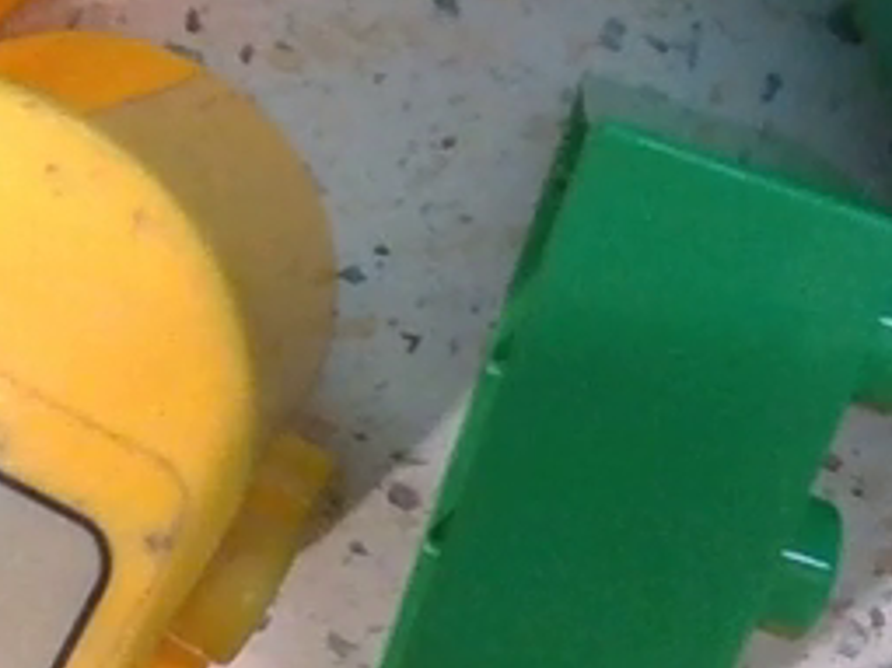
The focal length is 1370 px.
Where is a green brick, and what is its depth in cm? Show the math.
Location: (585, 543)
Edge pixels: (419, 553), (736, 663)
Size in pixels = √((736 - 419)² + (663 - 553)²) = 336 px
True size ≈ 2.0 cm
Distance from the camera = focal length × true size / size in pixels = 1370 × 2.0 / 336 = 8.2 cm
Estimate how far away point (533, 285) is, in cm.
7.7
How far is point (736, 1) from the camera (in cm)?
10.3
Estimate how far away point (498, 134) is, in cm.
10.6
